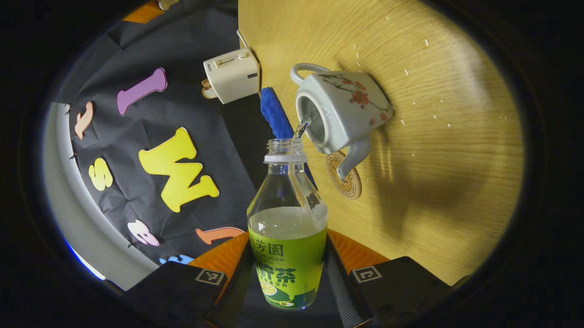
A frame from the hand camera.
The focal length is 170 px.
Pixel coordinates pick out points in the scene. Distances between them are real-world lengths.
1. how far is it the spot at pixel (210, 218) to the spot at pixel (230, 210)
4.3 in
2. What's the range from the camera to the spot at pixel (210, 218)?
23.2 in
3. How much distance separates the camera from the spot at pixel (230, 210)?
23.7 in
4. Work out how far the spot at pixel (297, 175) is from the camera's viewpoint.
3.9 in
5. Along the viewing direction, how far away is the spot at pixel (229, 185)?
22.9 in
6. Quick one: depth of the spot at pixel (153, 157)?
18.7 in
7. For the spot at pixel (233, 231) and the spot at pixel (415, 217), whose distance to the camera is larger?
The spot at pixel (233, 231)
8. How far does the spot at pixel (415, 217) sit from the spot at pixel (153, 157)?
31.0 in
